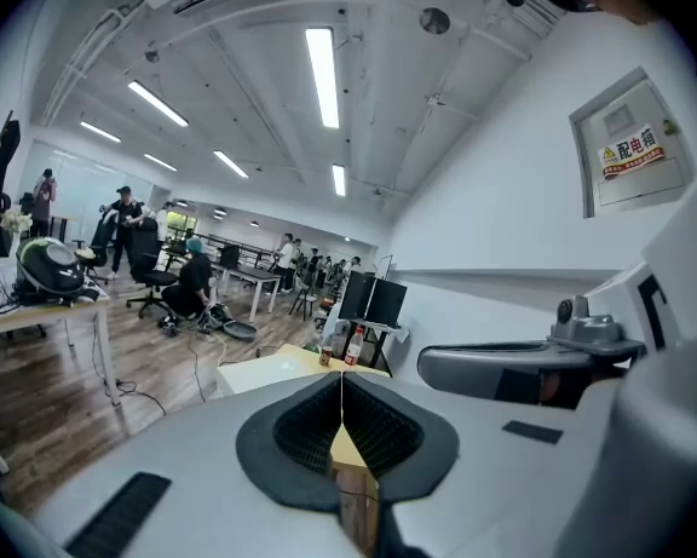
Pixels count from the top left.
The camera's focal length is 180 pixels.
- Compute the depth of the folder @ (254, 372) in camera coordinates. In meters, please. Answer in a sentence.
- The range from the camera to the folder @ (254, 372) is 0.56 metres.
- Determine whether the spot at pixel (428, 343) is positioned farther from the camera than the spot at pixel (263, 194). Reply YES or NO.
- NO
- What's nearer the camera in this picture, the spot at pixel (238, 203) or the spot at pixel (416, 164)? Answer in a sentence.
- Out of the spot at pixel (238, 203) and the spot at pixel (416, 164), closest to the camera is the spot at pixel (416, 164).
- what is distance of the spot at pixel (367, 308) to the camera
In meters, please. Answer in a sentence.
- The camera is separated from the spot at pixel (367, 308) by 1.95 metres.
